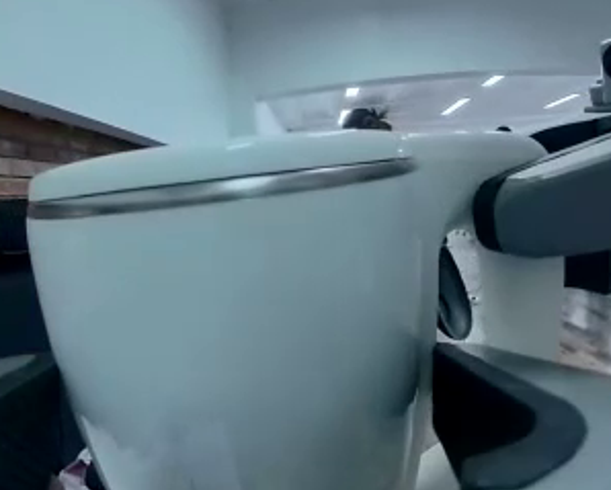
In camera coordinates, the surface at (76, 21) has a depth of two feet.
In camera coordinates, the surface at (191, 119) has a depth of six feet.
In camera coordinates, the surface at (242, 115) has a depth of nine feet.
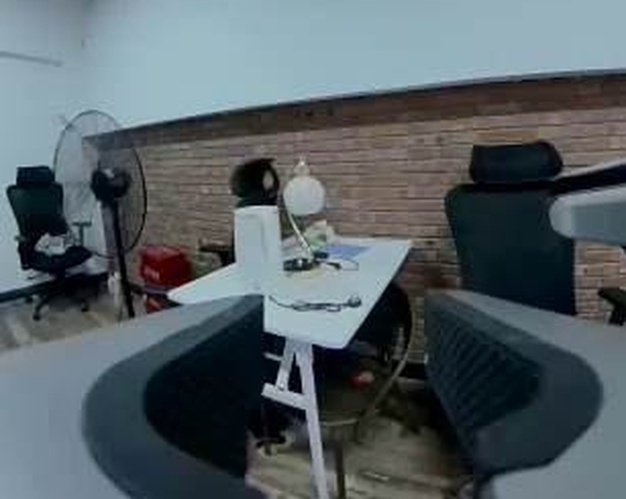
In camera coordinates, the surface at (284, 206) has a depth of five feet.
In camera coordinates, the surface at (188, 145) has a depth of six feet.
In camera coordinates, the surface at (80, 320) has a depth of seven feet.
